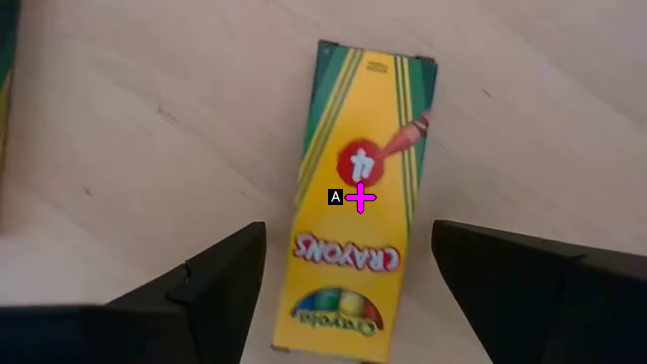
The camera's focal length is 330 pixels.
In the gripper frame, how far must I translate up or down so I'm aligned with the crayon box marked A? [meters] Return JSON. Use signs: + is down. {"down_m": -0.016}
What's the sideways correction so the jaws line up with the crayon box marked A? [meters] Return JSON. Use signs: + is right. {"right_m": 0.001}
